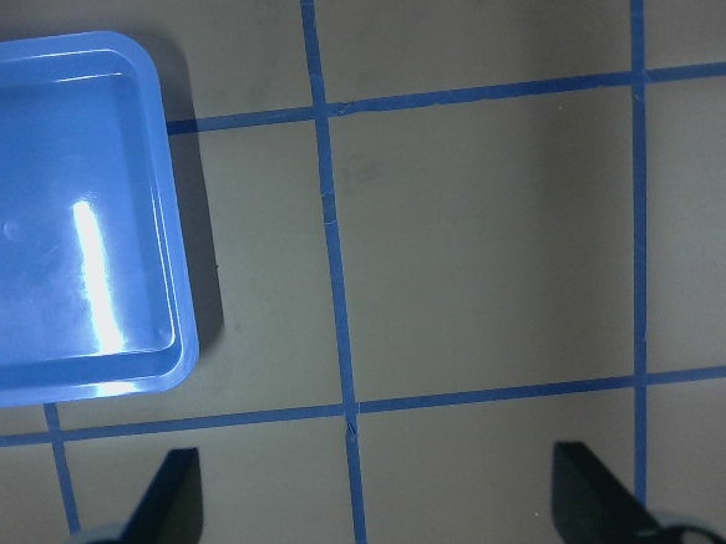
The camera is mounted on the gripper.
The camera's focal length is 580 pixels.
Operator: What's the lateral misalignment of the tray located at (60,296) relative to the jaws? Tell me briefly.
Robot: Laterally, the tray located at (60,296) lies away from the gripper tips by 22.8 centimeters left.
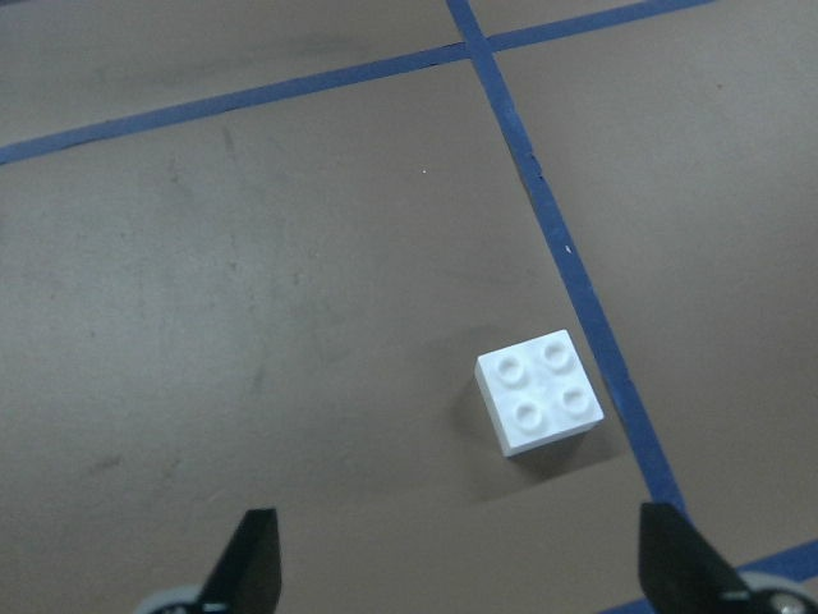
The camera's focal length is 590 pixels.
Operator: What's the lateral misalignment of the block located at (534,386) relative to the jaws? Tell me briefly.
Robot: Laterally, the block located at (534,386) lies away from the gripper tips by 2.8 centimeters right.
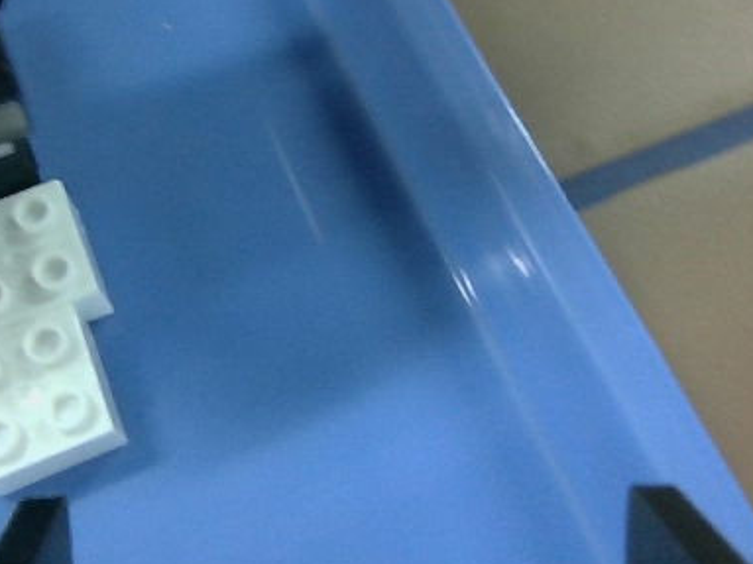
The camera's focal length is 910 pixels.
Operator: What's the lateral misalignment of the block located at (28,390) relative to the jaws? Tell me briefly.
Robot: Laterally, the block located at (28,390) lies away from the gripper tips by 6.7 centimeters left.
